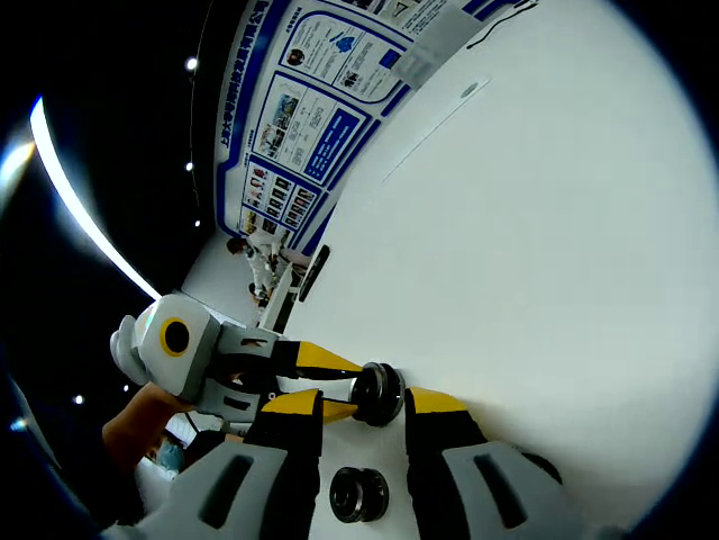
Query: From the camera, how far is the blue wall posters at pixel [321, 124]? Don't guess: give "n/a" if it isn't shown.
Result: about 76.1 in
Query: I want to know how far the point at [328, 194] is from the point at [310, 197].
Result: about 10.1 in
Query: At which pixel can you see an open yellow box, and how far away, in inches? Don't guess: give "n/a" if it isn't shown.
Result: n/a
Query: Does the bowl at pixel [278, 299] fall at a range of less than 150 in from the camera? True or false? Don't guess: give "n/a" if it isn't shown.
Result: n/a
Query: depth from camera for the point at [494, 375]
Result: about 3.6 in
